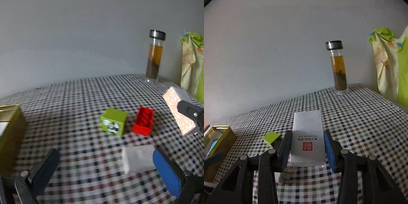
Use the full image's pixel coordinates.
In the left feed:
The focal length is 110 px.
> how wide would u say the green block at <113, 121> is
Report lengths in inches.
1.7 in
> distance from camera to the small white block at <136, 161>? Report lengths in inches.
5.4 in
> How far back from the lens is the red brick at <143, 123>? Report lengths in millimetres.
200 mm
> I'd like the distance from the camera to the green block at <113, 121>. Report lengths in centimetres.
18.4 cm
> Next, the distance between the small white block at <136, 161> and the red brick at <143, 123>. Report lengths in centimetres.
8.4 cm
